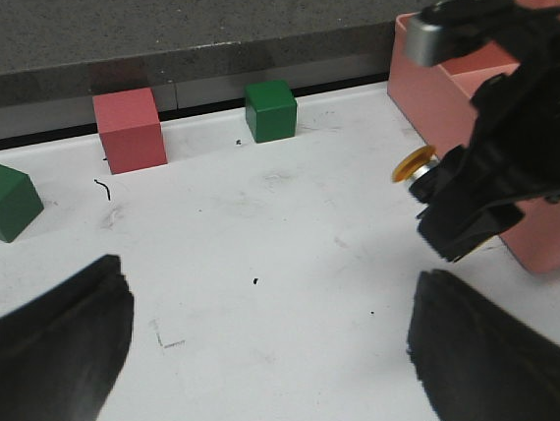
Looking from the camera, how much further away is the spot at (223, 35) than the spot at (331, 338)? Use inches.
=> 4.5
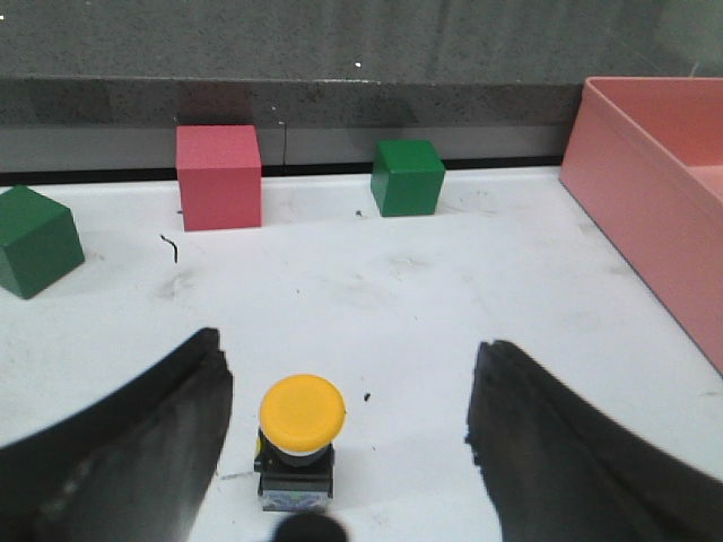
Looking from the camera, how much further away is the spot at (541, 171) than the spot at (398, 260)? Use inches.
=> 4.9
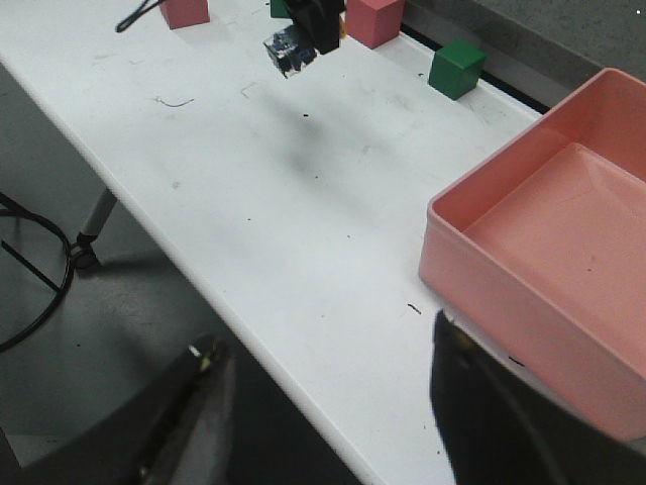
Looking from the camera, how much further away is the spot at (80, 377) than the spot at (478, 42)? Use inches.
=> 19.8
